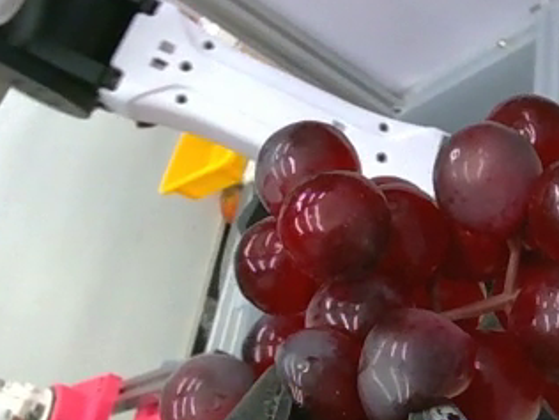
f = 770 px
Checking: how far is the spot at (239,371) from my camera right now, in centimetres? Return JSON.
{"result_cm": 14}

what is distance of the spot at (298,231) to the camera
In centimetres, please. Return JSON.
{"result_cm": 13}

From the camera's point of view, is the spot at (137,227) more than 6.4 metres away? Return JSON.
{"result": false}

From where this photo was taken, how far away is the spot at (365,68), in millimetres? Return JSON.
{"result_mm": 808}

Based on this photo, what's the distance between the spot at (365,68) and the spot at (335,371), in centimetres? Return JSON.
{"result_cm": 71}

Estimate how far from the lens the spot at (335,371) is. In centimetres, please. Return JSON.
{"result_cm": 12}

